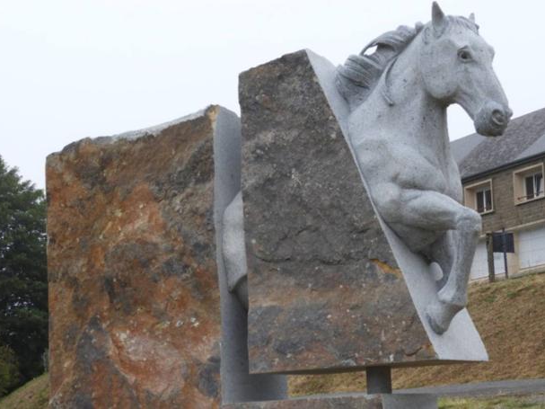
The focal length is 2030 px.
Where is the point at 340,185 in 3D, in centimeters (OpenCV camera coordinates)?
(35, -10, 1044)

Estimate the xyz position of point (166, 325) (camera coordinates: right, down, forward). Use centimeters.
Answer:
(-61, 70, 1174)

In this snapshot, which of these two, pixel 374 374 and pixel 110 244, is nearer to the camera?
pixel 374 374

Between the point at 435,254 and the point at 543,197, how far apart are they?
50.1 metres

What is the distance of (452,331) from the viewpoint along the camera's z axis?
33.6ft

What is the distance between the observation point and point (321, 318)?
404 inches

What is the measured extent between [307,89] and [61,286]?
2.81 meters

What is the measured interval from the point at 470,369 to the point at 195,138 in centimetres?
2083

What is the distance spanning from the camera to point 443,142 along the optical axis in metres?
10.5

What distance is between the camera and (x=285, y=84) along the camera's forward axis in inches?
435

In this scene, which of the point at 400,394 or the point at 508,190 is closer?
the point at 400,394

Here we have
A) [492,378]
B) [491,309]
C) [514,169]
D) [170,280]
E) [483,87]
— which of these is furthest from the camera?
[514,169]

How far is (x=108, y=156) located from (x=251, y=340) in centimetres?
248

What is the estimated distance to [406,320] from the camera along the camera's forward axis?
9.77m

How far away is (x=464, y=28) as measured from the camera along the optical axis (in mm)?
10143

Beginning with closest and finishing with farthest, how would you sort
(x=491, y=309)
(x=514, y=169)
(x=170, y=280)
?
(x=170, y=280) < (x=491, y=309) < (x=514, y=169)

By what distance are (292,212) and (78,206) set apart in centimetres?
255

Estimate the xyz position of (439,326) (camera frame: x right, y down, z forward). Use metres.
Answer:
(0.81, 0.59, 9.82)

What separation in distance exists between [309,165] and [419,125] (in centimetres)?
68

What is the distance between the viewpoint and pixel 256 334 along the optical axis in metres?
10.6

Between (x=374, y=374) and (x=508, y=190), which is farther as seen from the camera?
(x=508, y=190)

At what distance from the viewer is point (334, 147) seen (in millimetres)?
10540

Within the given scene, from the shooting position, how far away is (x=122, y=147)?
12623mm
